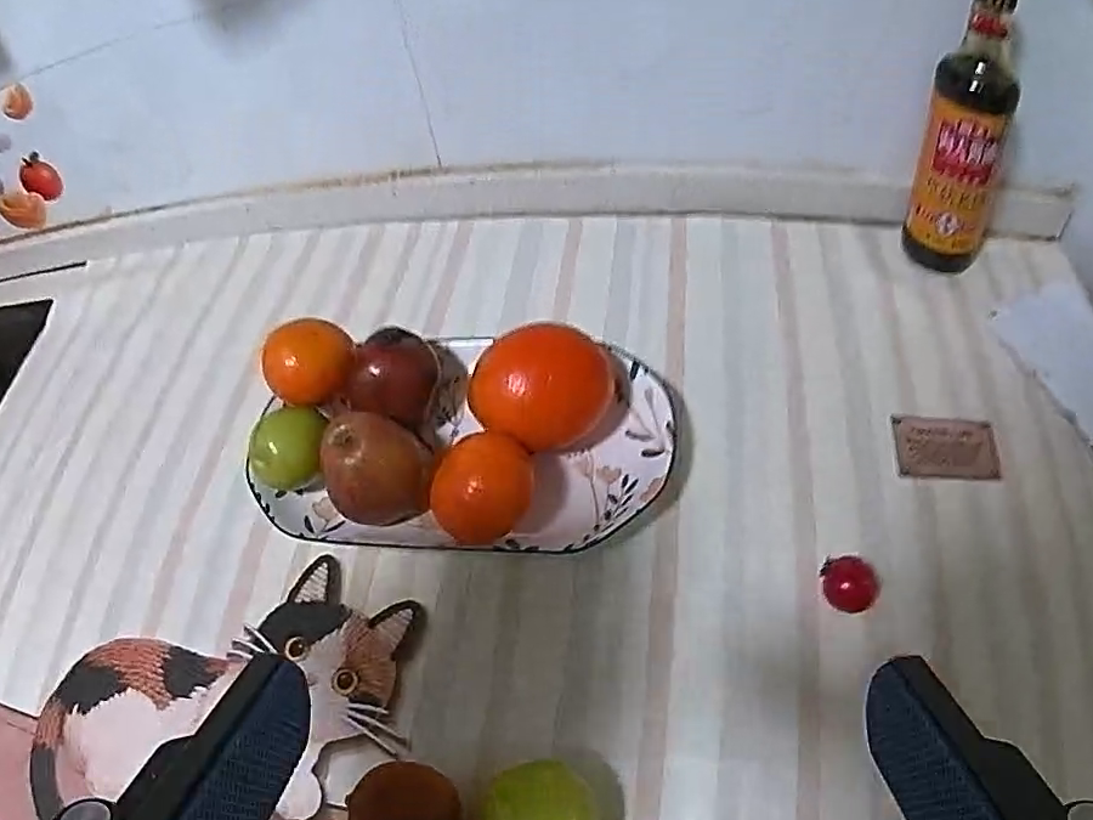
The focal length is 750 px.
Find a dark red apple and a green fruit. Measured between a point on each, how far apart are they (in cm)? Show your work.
Dark red apple: pixel (378, 467), depth: about 41.2 cm
Green fruit: pixel (539, 812), depth: about 31.3 cm
Gap in the image plane: about 18.2 cm
Depth gap = 41.2 - 31.3 = 9.9 cm
Straight-line distance = sqrt(gap in the image plane^2 + depth gap^2) = sqrt(18.2^2 + 9.9^2) = 20.7 cm
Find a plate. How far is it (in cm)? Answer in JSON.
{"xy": [593, 488], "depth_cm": 45.3}
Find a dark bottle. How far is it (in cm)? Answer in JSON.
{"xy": [978, 88], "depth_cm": 41.5}
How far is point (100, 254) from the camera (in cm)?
67.2
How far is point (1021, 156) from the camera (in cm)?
51.6
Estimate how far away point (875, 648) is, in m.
0.39
